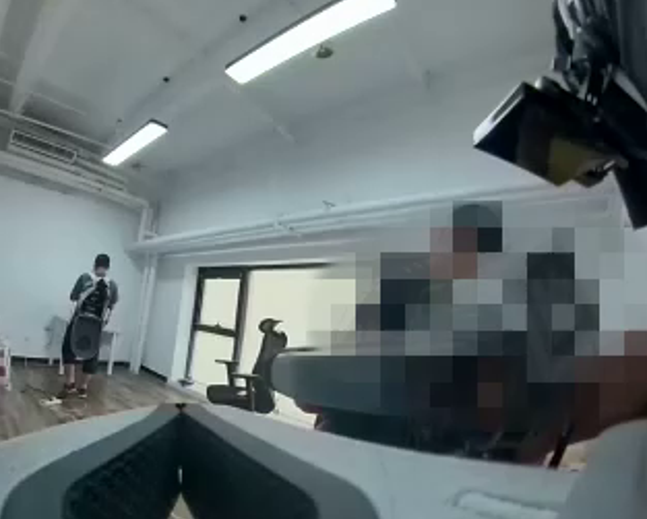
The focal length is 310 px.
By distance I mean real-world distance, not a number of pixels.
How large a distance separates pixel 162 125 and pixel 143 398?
3.149 meters

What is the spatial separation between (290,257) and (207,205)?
57.26 inches

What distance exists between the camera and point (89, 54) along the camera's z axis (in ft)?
6.829

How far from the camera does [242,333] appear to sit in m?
3.969

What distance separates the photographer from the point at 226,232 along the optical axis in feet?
11.034

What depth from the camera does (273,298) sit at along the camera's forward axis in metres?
3.901

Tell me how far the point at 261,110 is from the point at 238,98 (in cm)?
36.7

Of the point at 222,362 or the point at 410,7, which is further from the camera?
the point at 222,362

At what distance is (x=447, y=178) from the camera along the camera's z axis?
112.20 inches

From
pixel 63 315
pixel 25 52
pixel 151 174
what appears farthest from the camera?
pixel 151 174

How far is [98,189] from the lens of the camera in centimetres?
361.8

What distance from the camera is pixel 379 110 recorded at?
10.472 feet

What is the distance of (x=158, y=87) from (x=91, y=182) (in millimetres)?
1839

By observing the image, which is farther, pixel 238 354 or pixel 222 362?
pixel 238 354

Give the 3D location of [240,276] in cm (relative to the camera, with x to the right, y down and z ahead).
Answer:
(-108.7, 22.9, 414.0)

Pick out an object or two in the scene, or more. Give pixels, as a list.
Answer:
- standing person (87, 325)

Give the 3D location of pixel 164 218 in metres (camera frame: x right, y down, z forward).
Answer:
(-2.510, -0.689, 4.554)

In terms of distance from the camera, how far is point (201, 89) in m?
2.603
